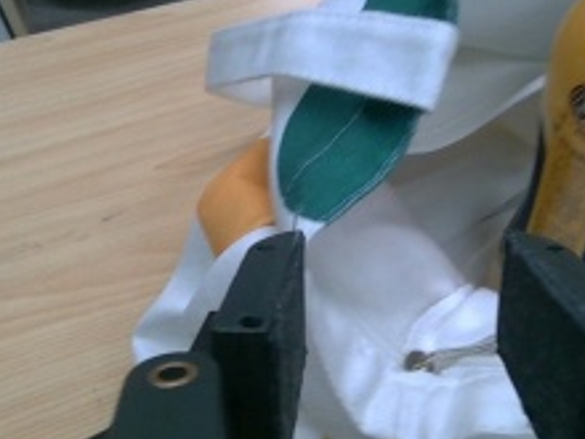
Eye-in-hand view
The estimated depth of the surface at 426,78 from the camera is 15 centimeters.
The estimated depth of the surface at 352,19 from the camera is 17 centimeters.
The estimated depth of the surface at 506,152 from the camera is 27 centimeters.
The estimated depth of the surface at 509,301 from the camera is 10 centimeters.
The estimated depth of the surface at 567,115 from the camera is 15 centimeters.
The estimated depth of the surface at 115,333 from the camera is 24 centimeters.
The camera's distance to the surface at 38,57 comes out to 40 centimeters.
